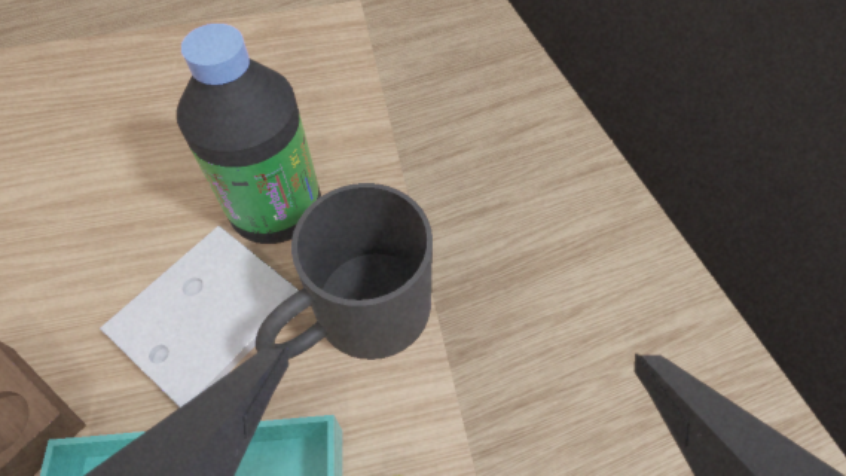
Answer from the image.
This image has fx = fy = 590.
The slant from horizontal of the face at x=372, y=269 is 0 degrees.
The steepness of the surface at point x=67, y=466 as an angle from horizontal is 90 degrees.
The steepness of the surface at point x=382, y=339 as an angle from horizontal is 90 degrees.
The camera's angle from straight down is 30 degrees.
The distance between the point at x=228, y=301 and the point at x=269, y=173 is 9 cm.
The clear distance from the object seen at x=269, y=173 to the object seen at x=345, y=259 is 4 cm.
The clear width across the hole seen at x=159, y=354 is 1 cm.
